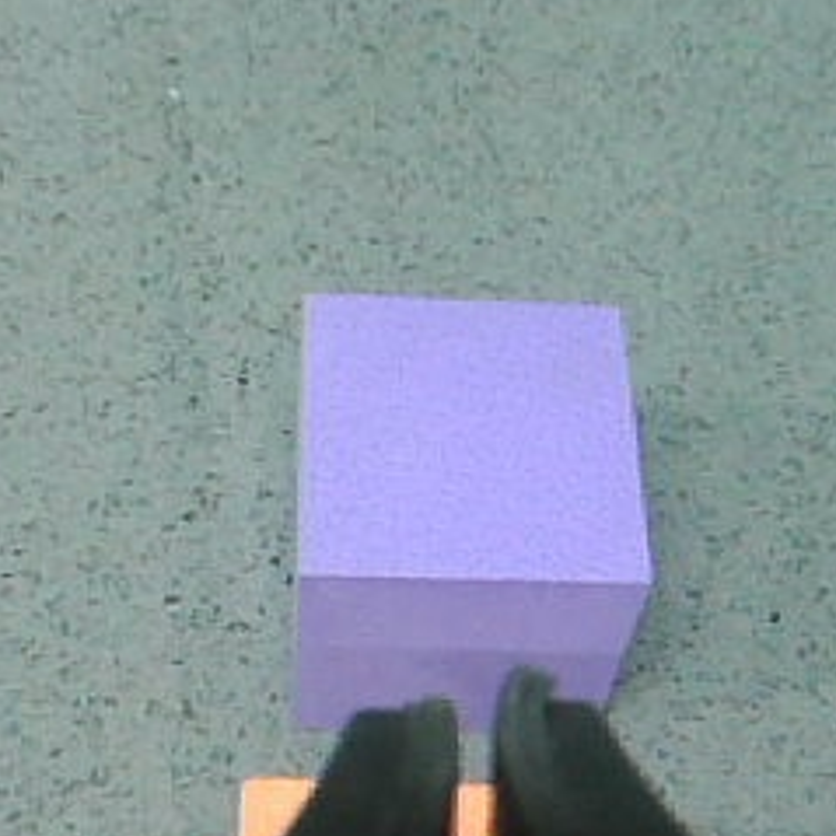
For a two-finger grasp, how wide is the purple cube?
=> Approximately 5.9cm
